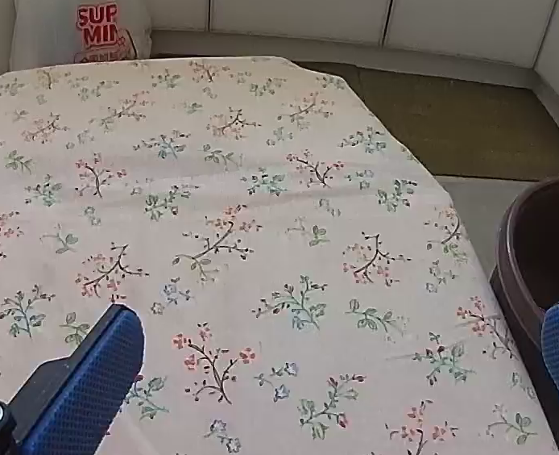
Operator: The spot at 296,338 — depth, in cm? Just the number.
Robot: 33.1
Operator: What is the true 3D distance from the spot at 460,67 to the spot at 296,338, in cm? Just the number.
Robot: 101.4
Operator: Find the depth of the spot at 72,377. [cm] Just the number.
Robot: 8.5
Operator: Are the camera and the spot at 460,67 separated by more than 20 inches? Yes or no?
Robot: Yes
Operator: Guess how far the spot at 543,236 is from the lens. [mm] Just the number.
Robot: 453
